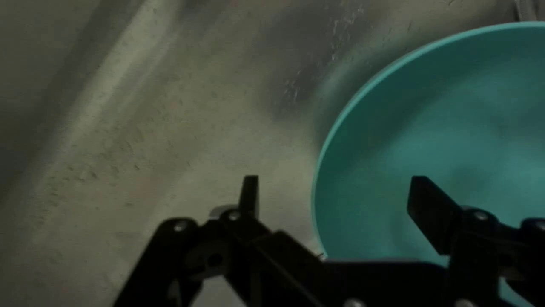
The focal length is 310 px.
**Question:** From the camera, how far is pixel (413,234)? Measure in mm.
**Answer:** Approximately 242 millimeters

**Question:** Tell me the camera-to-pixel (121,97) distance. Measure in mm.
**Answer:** Approximately 215 millimeters

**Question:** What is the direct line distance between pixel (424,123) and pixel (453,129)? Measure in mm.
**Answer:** Approximately 21 millimeters

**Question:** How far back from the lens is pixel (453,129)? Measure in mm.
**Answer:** Approximately 212 millimeters

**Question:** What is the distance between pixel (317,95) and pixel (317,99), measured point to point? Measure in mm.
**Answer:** Approximately 3 millimeters

